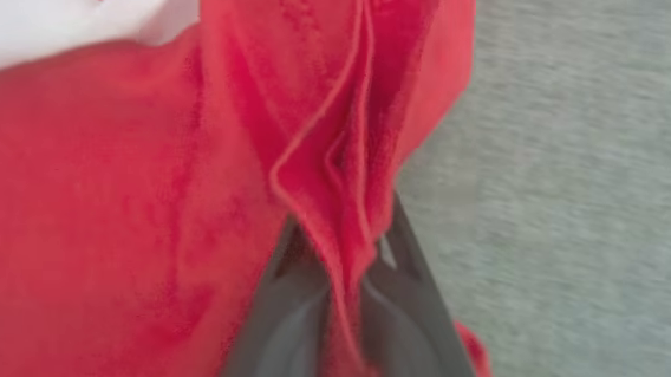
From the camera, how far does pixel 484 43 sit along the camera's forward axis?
14.2 centimetres

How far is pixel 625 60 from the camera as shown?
0.458 feet

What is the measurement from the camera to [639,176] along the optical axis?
0.444ft

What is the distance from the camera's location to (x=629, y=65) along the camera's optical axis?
139mm

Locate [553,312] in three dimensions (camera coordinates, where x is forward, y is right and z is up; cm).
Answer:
(13.2, 4.8, -2.7)

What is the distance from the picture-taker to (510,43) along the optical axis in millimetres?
141

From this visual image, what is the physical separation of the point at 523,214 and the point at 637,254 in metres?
0.026

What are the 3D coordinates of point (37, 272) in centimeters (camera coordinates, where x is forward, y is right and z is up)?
(13.3, -6.7, -1.9)

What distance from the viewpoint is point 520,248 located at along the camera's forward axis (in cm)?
13.4

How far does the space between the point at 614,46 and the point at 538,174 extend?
38 mm

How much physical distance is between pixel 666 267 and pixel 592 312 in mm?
20

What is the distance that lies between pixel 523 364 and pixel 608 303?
23mm

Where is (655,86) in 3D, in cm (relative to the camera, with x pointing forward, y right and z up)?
(13.8, 7.6, 2.4)

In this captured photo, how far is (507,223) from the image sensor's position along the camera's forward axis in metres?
0.135

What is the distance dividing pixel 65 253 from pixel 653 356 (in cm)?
12.9

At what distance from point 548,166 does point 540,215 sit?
1.2 cm

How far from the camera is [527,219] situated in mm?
135

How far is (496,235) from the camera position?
13.5cm
